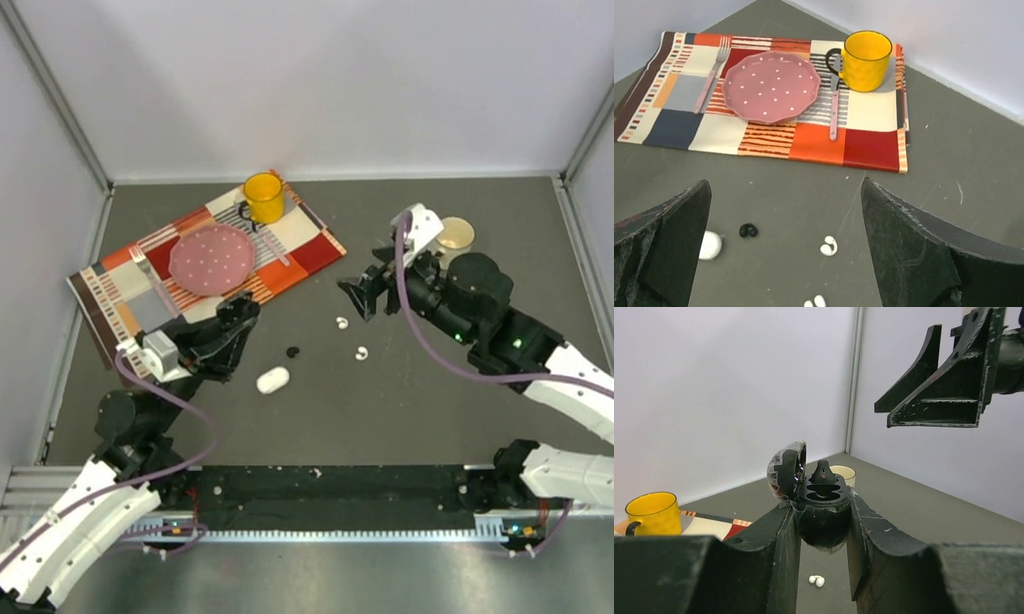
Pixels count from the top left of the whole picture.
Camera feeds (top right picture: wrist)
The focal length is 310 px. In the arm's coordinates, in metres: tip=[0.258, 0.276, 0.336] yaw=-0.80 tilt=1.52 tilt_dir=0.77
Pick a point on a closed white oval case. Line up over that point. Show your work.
Closed white oval case: at (709, 244)
Where the gripper would land: (797, 304)
Gap right in the image: about -0.126 m
Gap up in the image: about 0.075 m
Image right, in the arm's axes = (cos(yaw), sin(yaw)) = (cos(-0.80), sin(-0.80)) = (0.697, -0.717)
Image up, in the arm's axes = (-sin(yaw), cos(yaw)) = (0.717, 0.697)
Move = gap right * image right + gap up * image up = -0.126 * (0.697, -0.717) + 0.075 * (0.717, 0.697) = (-0.034, 0.143) m
Target = tip + move = (0.258, 0.276) + (-0.034, 0.143) = (0.224, 0.419) m
Length of the move = sqrt((-0.034)^2 + 0.143^2) = 0.147 m
Lined up already (within 0.02 m)? 0.147 >= 0.02, so no
